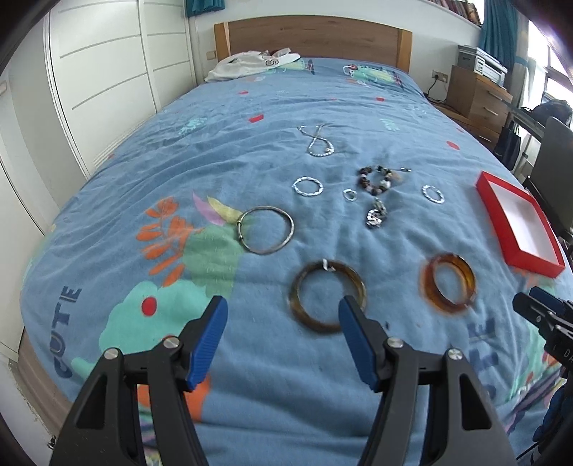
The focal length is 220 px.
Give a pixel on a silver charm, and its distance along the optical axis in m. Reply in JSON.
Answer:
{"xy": [376, 214], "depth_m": 0.266}

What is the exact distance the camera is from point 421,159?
0.355 meters

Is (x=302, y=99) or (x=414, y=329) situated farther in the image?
(x=302, y=99)

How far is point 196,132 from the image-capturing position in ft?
1.473

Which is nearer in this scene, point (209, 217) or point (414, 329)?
point (414, 329)

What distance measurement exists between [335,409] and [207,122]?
0.621 meters

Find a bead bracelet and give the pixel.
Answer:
[374, 179]

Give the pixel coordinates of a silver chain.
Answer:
(318, 142)

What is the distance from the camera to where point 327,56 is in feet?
3.979

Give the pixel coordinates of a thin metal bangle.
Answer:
[266, 235]

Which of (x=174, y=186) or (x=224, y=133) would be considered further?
(x=224, y=133)

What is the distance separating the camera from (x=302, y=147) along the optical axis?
37.1cm

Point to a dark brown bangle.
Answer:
(328, 296)

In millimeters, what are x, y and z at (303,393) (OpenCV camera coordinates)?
(16, 121, 144)

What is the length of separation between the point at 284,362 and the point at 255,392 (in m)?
0.037

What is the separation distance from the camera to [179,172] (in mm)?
338

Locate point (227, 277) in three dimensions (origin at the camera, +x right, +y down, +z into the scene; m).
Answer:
(-0.059, 0.038, 0.222)

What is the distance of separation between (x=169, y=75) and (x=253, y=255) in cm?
171.3

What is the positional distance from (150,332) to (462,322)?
1.092 ft

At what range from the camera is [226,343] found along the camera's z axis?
0.580 ft

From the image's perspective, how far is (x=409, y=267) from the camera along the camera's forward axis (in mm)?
216

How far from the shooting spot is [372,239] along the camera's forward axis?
0.242 m
